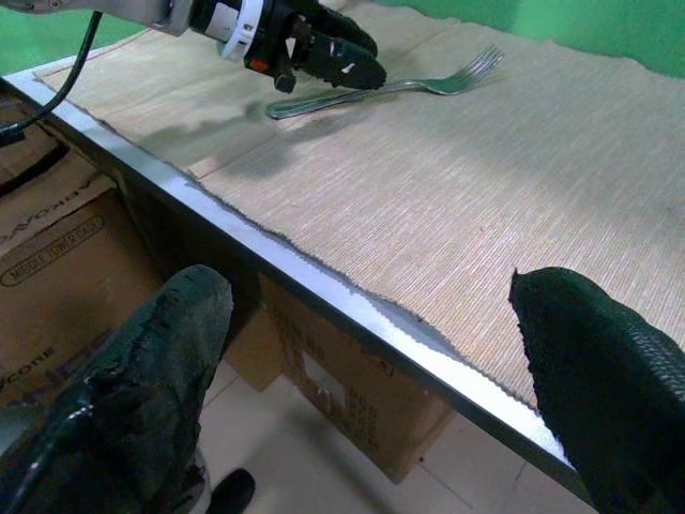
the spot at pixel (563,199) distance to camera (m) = 0.253
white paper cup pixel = Not in frame
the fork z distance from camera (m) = 0.346
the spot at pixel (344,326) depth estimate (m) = 0.214
